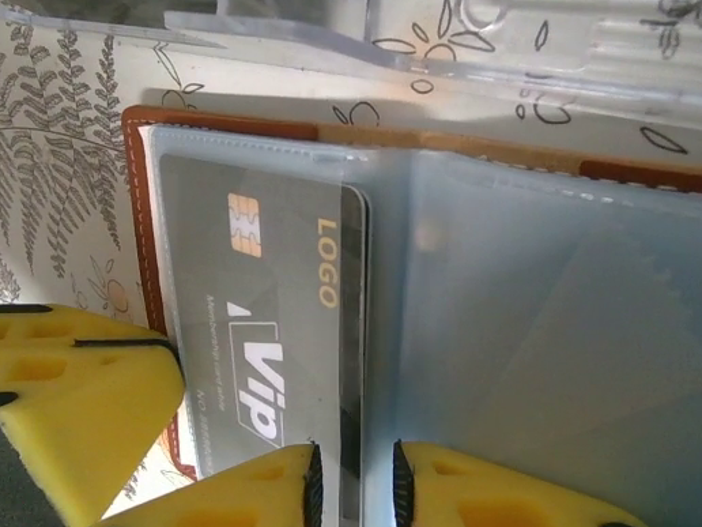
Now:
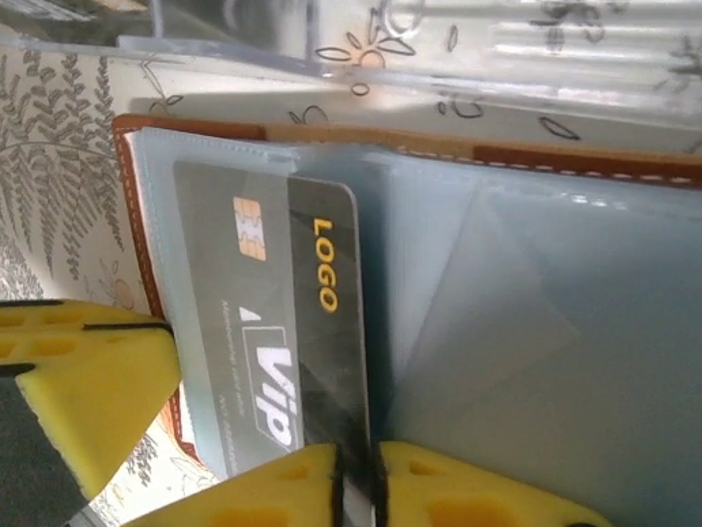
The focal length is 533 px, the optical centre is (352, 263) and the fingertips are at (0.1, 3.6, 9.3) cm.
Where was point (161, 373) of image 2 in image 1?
[161, 399]
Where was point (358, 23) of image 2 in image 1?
[427, 14]
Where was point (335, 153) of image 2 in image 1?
[396, 157]
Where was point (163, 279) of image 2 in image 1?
[167, 285]
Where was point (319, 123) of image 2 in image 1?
[371, 122]
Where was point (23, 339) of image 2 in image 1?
[6, 358]
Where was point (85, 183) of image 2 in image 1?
[78, 174]
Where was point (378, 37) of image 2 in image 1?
[451, 30]
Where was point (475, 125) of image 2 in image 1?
[560, 133]
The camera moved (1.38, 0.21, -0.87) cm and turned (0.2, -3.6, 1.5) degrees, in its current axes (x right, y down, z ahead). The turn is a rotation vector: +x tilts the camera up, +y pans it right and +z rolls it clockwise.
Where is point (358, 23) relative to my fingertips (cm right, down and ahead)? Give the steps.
Same point in image 1: (427, 14)
Lens distortion: small
Corrected for the turn = (427, 14) rotated by (-0.2, 3.6, -1.5) degrees = (455, 11)
Parallax in x = 455 − 358 = 97 px
Pixels from centre = 455 − 352 = 103 px
Depth = (focal length × move right − pixels from centre × move ahead) / parallax = (533 × 1.38 − 103 × (-0.87)) / 97 = (735.54 − (-89.61)) / 97 = 825.15 / 97 = 8.5 cm
Right of the camera = (x − centre x) × depth / focal length = (358 − 352) × 8.5 / 533 = 0.1 cm
Down from the camera = (y − centre y) × depth / focal length = (23 − 263) × 8.5 / 533 = -3.8 cm
From the fingertips = (right, down, depth) − fingertips = (0.1, -3.8, 8.5) − (0.1, 3.6, 9.3) = (0.0, -7.4, -0.8) cm
If I closed now, would that point be between the fingertips? no
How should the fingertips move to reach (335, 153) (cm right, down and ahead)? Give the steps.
Same point in image 1: (396, 157)
Lens distortion: small
Corrected for the turn = (396, 157) rotated by (-0.2, 3.6, -1.5) degrees = (427, 157)
Parallax in x = 427 − 335 = 92 px
Pixels from centre = 427 − 352 = 75 px
Depth = (focal length × move right − pixels from centre × move ahead) / parallax = (533 × 1.38 − 75 × (-0.87)) / 92 = (735.54 − (-65.25)) / 92 = 800.79 / 92 = 8.7 cm
Right of the camera = (x − centre x) × depth / focal length = (335 − 352) × 8.7 / 533 = -0.3 cm
Down from the camera = (y − centre y) × depth / focal length = (153 − 263) × 8.7 / 533 = -1.8 cm
From the fingertips = (right, down, depth) − fingertips = (-0.3, -1.8, 8.7) − (0.1, 3.6, 9.3) = (-0.4, -5.4, -0.6) cm
If I closed now, would that point be between the fingertips? no
